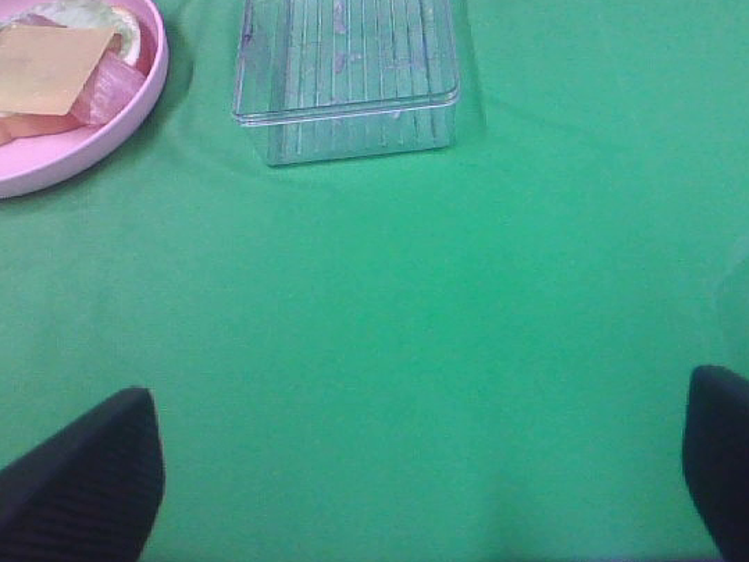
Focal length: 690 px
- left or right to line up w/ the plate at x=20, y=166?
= left
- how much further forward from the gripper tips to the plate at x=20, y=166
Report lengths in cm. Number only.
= 34
